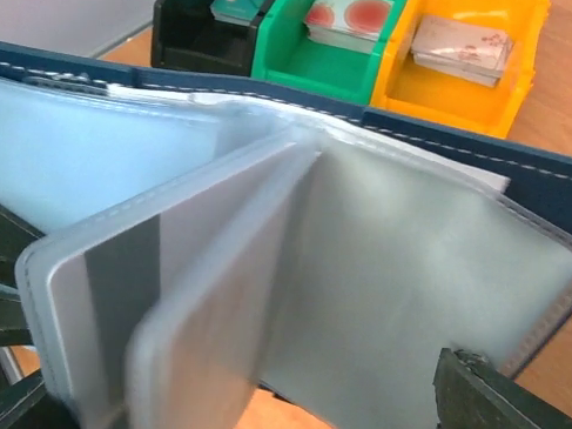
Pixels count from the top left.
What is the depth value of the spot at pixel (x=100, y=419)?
about 0.078 m

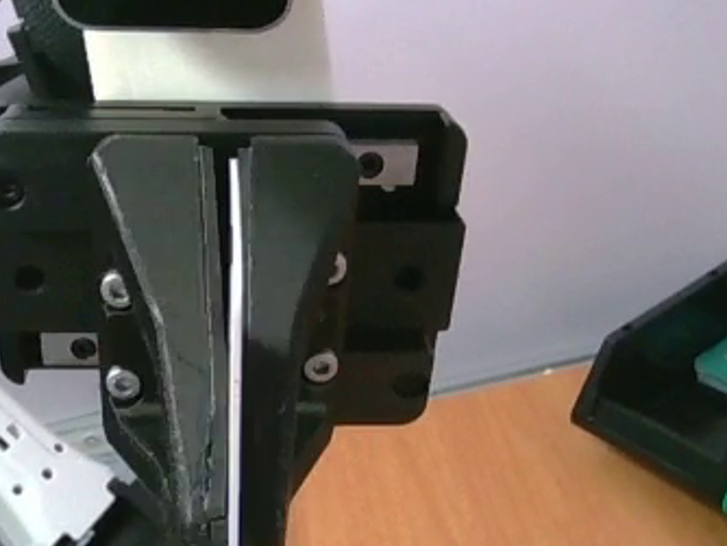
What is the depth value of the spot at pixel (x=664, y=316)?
about 0.655 m

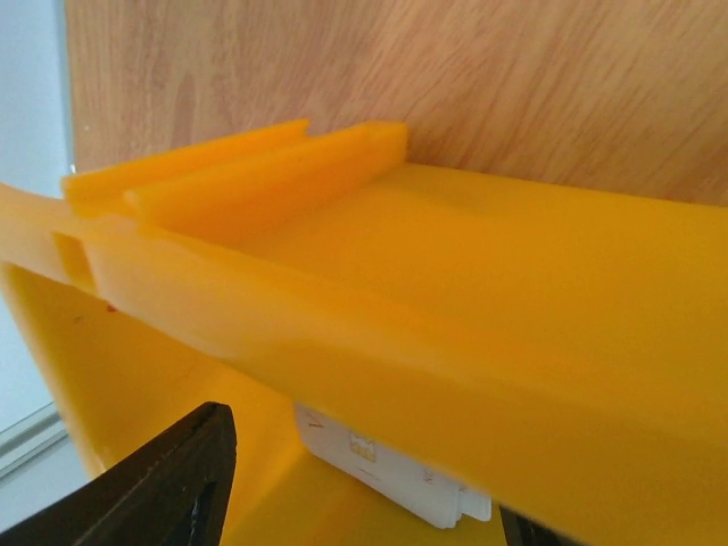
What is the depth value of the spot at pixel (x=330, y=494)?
about 0.137 m

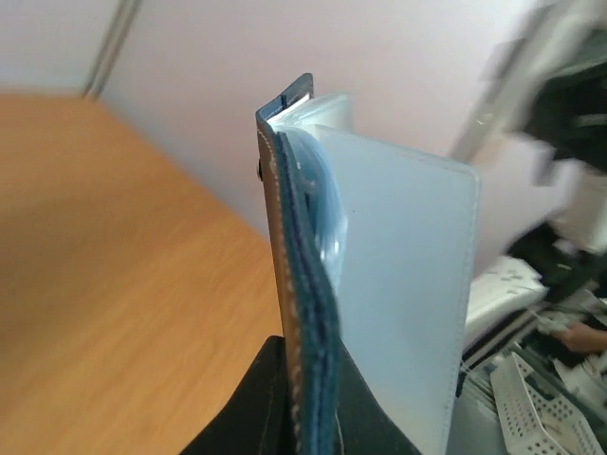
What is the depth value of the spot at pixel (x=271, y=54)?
about 0.708 m

